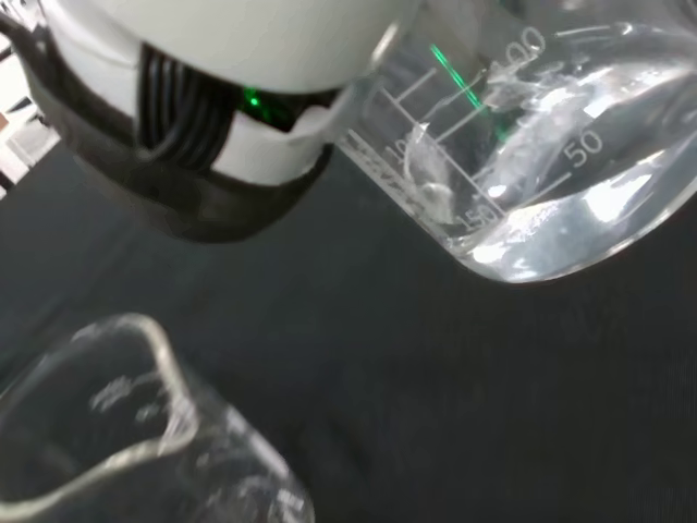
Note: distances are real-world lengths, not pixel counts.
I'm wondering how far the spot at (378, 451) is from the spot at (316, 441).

1.2 inches

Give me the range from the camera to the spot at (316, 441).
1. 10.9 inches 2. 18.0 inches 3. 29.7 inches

1

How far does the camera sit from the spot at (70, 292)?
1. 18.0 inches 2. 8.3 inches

1

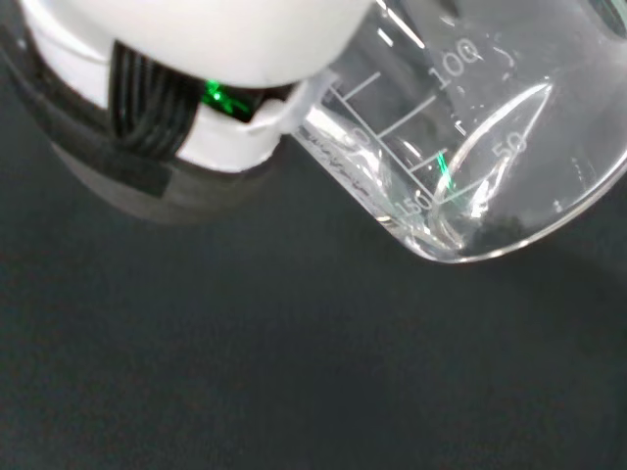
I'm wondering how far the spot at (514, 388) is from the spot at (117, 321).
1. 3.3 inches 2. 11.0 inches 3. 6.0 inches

3

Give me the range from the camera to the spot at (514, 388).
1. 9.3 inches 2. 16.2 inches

1

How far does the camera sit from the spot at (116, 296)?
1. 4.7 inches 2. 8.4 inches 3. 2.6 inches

2

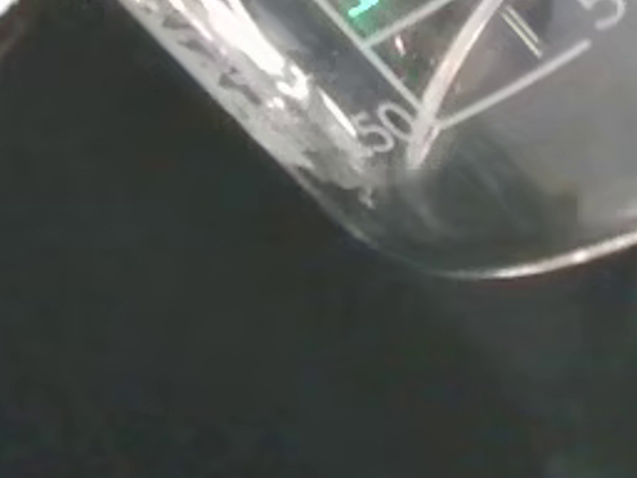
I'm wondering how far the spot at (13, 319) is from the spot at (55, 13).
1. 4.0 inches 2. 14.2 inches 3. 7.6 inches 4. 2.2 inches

4

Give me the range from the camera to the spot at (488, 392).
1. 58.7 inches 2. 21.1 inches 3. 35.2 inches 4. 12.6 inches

4

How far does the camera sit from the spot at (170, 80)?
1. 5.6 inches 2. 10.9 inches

2

